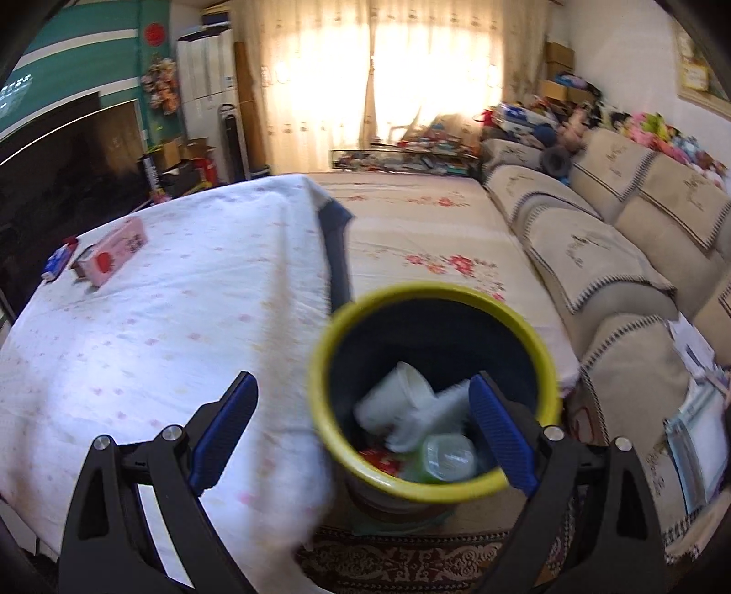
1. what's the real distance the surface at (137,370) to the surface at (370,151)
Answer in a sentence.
Measured point to point, the surface at (137,370) and the surface at (370,151) are 255.1 centimeters apart.
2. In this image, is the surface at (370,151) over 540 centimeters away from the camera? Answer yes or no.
no
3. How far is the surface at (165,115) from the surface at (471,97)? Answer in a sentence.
The surface at (165,115) and the surface at (471,97) sit about 274.0 centimeters from each other.
